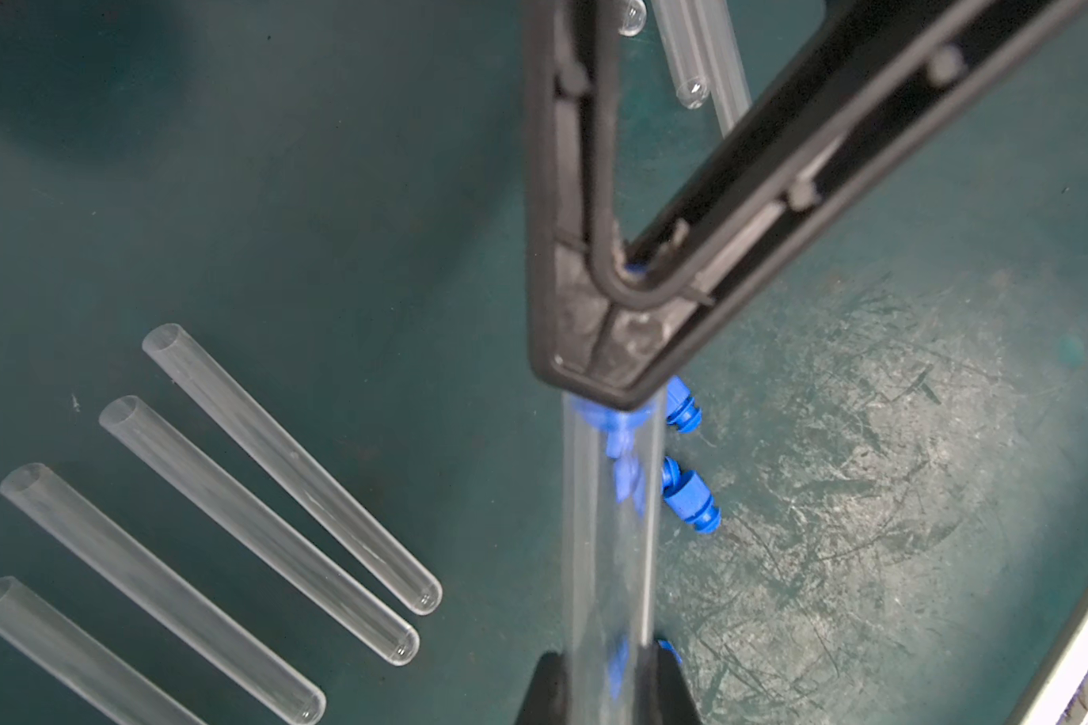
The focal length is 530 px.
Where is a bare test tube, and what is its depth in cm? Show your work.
Pixel: (170, 346)
Edge pixels: (153, 330), (435, 607)
Size in pixels = √((435 − 153)² + (607 − 330)²) = 395 px
Physical size ≈ 15.6 cm
Depth = focal length × physical size / size in pixels = 530 × 15.6 / 395 = 20.9 cm
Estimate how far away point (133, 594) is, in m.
0.211
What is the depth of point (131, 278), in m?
0.217
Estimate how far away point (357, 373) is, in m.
0.214
